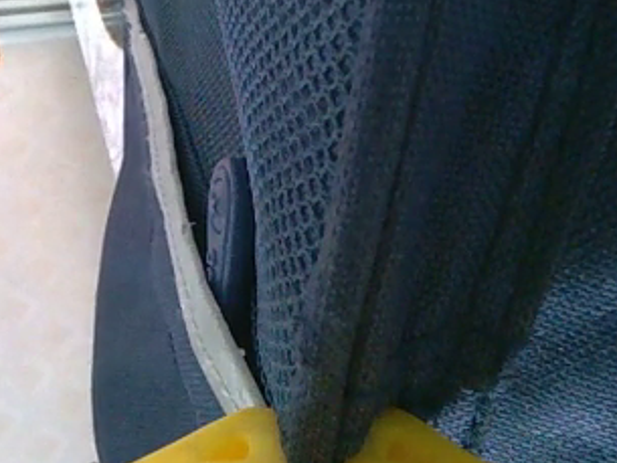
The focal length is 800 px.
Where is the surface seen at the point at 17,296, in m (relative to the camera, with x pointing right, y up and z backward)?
(-0.287, -0.063, -0.791)

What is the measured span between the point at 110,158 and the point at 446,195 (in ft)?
2.67

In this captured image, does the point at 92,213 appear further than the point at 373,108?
Yes

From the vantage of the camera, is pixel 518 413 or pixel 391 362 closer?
pixel 391 362

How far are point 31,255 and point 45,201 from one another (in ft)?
0.19

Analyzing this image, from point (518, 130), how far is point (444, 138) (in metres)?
0.01

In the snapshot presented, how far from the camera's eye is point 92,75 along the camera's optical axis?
789 mm

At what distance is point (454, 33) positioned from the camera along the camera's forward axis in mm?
70

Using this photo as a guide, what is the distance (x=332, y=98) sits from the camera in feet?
0.24

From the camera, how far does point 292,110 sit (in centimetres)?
7.6

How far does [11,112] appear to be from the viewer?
0.83 meters

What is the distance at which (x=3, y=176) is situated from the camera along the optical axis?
2.669ft

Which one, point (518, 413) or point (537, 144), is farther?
point (518, 413)

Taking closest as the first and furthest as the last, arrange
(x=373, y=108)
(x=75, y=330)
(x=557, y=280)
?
(x=373, y=108) < (x=557, y=280) < (x=75, y=330)

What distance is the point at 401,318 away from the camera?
0.08 meters

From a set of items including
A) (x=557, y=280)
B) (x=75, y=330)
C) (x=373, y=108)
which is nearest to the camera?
(x=373, y=108)

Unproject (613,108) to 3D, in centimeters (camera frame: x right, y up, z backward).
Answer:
(3.3, 1.3, -8.6)

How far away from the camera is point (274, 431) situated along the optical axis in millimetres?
85

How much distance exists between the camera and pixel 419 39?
0.07 metres

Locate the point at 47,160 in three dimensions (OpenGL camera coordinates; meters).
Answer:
(-0.275, 0.075, -0.835)

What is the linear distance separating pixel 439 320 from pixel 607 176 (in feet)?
0.08

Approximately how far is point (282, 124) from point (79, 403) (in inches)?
30.08
